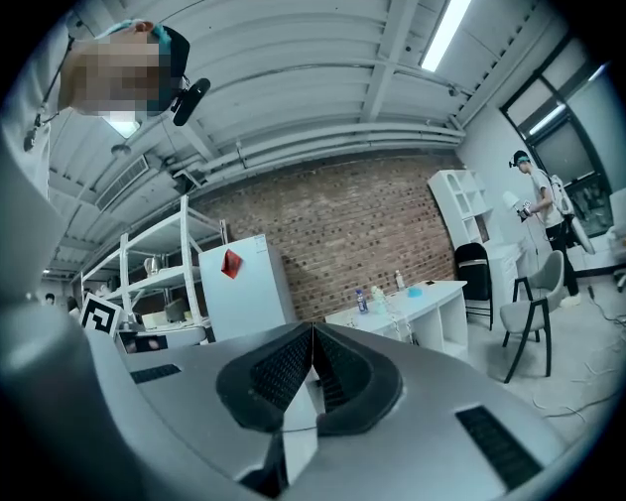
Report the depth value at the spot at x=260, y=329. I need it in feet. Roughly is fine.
roughly 3 ft
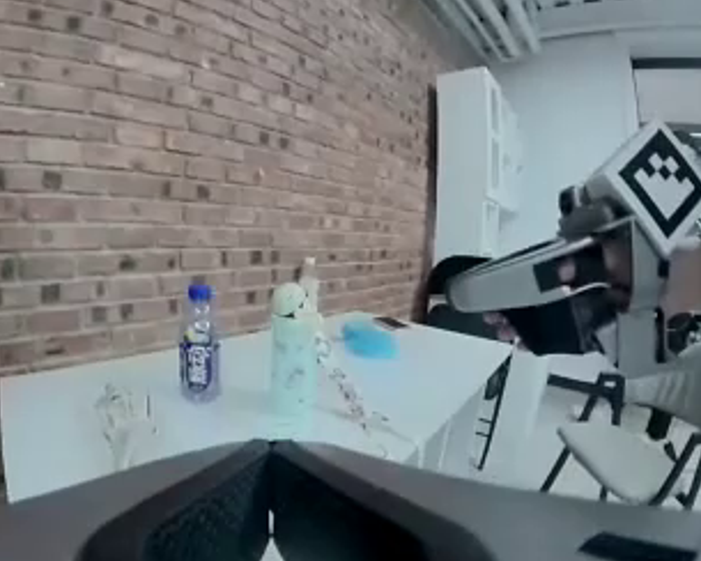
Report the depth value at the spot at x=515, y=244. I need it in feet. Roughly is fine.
roughly 9 ft
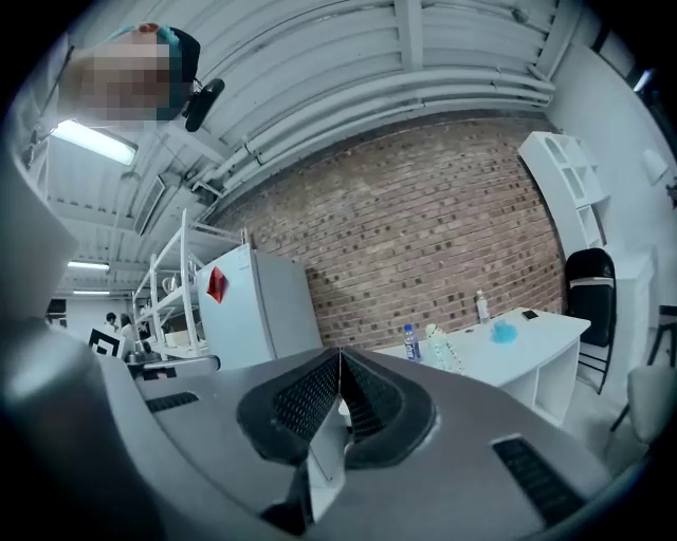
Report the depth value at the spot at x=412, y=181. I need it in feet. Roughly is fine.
roughly 3 ft
